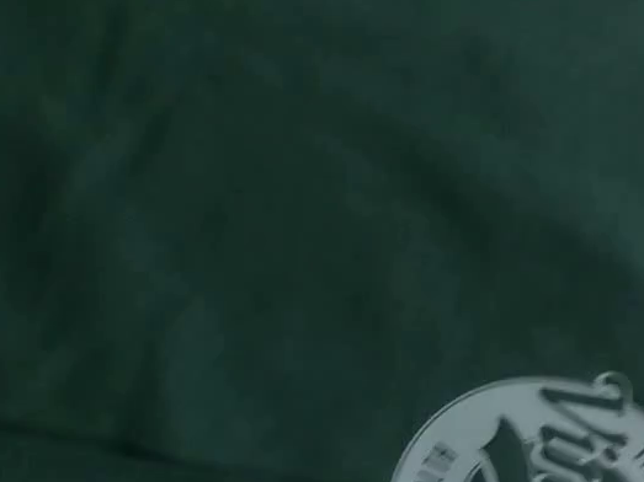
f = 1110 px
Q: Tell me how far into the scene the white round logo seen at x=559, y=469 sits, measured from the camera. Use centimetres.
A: Looks like 27.0cm.
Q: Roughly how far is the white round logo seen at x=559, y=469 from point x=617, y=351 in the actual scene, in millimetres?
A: ~36mm
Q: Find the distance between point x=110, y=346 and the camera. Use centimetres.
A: Point x=110, y=346 sits about 28.4cm away.
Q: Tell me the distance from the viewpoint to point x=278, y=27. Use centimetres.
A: That's 32.8cm.
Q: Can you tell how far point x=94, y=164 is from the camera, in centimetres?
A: 30.9cm from the camera.
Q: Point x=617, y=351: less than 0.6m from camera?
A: yes
